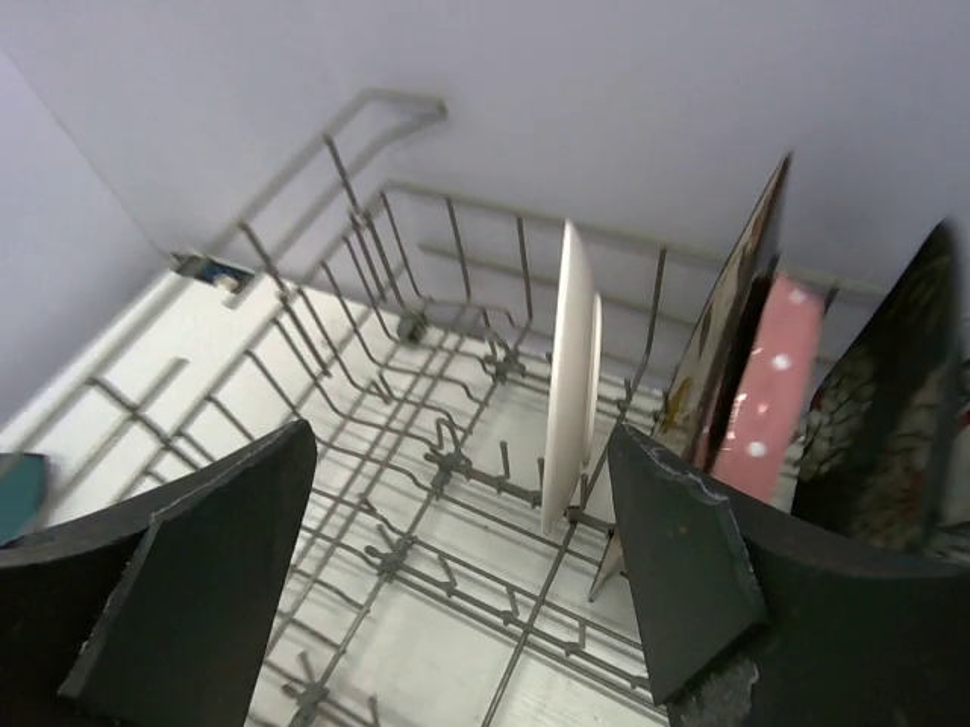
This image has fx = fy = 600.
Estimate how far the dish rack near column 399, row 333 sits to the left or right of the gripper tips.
left: 7.8 centimetres
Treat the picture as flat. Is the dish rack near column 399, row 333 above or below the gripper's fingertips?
above
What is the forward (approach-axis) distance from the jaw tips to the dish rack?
30.6 centimetres
